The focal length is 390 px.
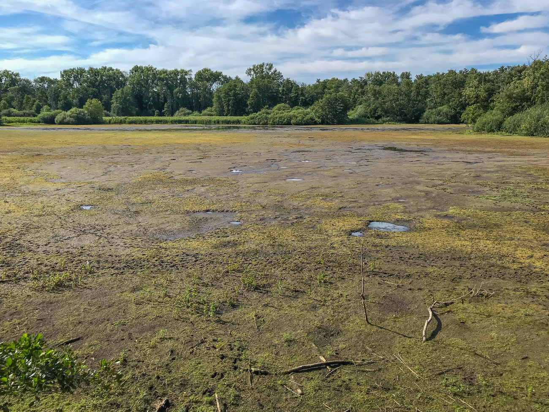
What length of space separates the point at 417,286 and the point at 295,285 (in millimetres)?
1306

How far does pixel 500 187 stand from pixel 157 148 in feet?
50.6

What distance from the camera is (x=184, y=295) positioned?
3.93 metres

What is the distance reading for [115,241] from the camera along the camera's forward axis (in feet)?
18.4

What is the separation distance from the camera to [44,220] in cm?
661

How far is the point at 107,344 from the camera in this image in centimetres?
313

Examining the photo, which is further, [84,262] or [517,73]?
[517,73]

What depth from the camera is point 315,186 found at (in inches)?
382

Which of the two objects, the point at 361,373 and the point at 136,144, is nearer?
the point at 361,373

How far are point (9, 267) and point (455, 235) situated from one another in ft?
19.6

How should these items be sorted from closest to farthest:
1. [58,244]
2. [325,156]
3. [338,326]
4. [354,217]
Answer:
1. [338,326]
2. [58,244]
3. [354,217]
4. [325,156]

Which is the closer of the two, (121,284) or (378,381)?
(378,381)

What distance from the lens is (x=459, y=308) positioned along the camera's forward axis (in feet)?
12.1

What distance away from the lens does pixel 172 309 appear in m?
3.66

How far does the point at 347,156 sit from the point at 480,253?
11.8m

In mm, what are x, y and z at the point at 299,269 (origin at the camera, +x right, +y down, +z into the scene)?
(297, 750, 4629)

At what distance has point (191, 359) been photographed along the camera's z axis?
295cm

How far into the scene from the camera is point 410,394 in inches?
101

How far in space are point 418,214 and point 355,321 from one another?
4.20 m

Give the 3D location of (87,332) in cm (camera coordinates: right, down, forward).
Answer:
(-157, 106, 329)

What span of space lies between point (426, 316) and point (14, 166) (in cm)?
1411

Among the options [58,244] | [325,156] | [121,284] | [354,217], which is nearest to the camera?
[121,284]

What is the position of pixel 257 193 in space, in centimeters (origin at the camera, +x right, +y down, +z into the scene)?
(-39, -28, 885)
